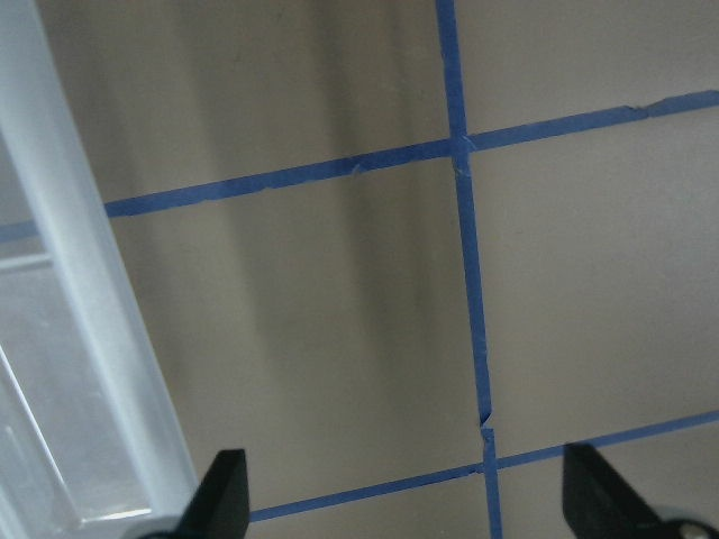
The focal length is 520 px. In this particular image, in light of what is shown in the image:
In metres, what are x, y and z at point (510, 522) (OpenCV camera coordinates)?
(0.118, 0.202, 0.415)

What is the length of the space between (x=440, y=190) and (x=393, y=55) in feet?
0.26

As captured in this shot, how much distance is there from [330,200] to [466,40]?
0.378 feet

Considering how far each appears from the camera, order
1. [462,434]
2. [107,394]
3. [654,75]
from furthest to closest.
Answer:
[462,434] > [107,394] > [654,75]

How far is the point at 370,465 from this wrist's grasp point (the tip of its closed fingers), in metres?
0.23

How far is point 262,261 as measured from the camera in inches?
12.43

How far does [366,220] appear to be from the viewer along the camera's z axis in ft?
1.03

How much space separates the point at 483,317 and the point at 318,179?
0.14m

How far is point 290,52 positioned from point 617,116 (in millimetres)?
193

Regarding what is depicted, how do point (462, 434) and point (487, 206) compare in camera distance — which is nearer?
point (487, 206)

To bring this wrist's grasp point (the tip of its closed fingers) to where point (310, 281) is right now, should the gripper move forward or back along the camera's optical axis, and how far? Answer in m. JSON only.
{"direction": "forward", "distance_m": 0.164}

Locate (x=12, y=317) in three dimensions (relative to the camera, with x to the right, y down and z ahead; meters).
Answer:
(-0.208, 0.028, 0.310)

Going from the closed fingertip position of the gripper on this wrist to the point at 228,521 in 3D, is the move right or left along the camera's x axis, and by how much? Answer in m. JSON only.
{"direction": "left", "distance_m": 0.044}

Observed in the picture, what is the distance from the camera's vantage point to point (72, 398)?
33.3 centimetres

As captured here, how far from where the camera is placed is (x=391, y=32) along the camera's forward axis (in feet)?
0.92

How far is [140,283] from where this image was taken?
31.2cm

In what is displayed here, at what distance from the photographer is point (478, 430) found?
1.244 feet

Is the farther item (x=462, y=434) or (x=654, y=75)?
(x=462, y=434)

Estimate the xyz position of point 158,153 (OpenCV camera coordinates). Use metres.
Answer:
(-0.112, -0.064, 0.287)

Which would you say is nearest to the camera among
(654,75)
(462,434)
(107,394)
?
(654,75)

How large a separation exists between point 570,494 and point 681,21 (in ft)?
0.93

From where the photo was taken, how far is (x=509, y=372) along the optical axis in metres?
0.36

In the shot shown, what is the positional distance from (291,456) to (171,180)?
20.5 cm

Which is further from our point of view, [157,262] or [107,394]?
[107,394]

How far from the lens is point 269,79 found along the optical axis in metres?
0.28

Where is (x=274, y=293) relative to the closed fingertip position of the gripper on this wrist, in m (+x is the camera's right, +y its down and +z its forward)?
(-0.066, -0.043, 0.164)

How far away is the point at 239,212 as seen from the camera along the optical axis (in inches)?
11.97
